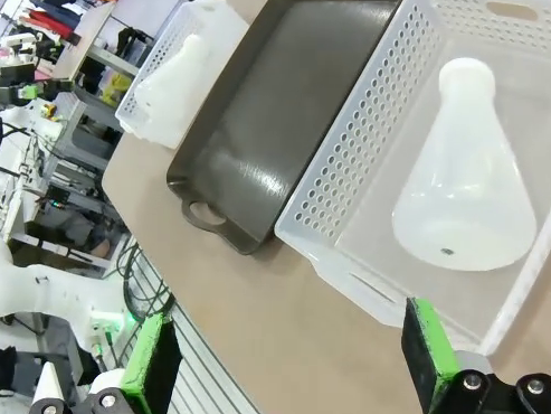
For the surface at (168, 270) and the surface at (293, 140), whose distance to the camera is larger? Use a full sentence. Of the surface at (168, 270) and the surface at (293, 140), the more remote from the camera is the surface at (168, 270).
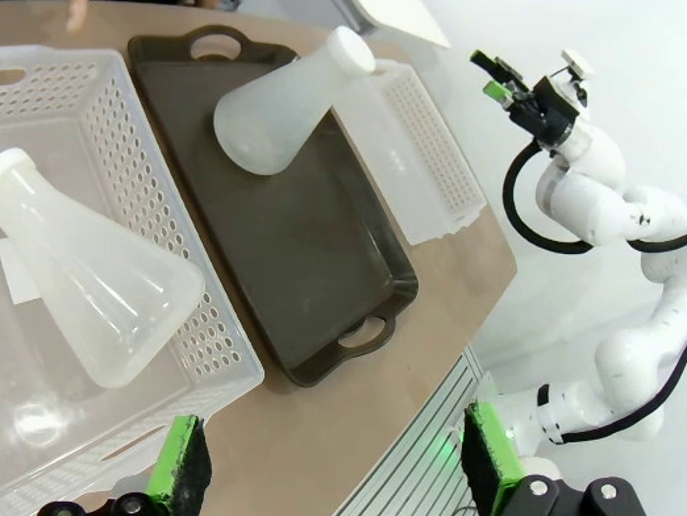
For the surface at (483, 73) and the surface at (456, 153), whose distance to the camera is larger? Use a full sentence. Of the surface at (483, 73) and the surface at (456, 153), the more remote from the camera is the surface at (483, 73).
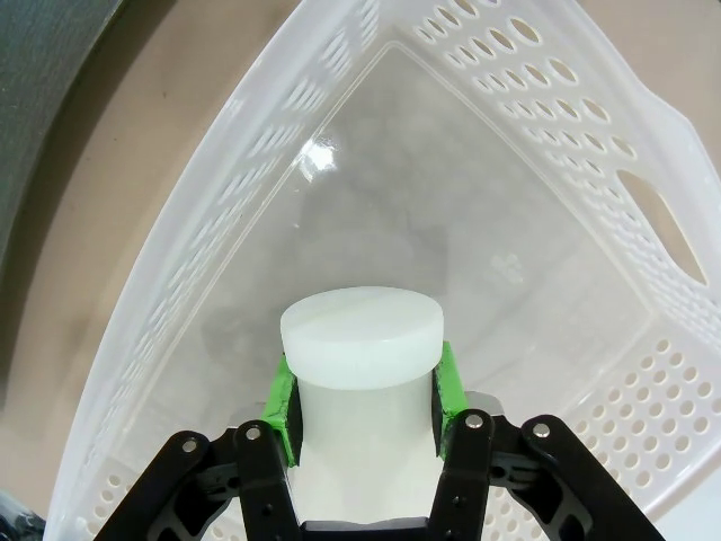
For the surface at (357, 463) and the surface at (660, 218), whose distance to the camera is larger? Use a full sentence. Of the surface at (357, 463) and the surface at (660, 218), the more remote from the camera is the surface at (660, 218).
